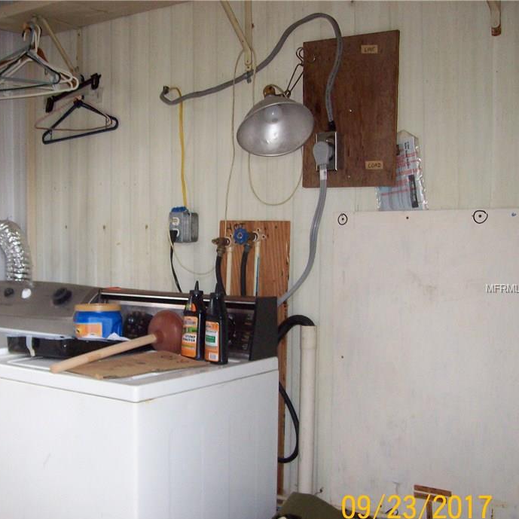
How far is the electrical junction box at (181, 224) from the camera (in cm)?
287.0
